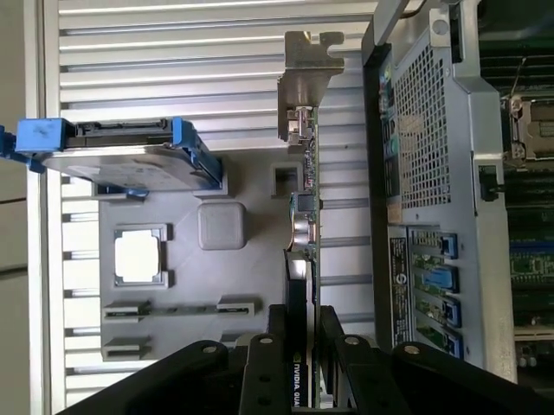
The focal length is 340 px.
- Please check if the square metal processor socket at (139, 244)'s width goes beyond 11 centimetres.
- no
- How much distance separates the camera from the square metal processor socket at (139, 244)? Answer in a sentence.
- Measured from the camera, the square metal processor socket at (139, 244) is 33.2 centimetres away.
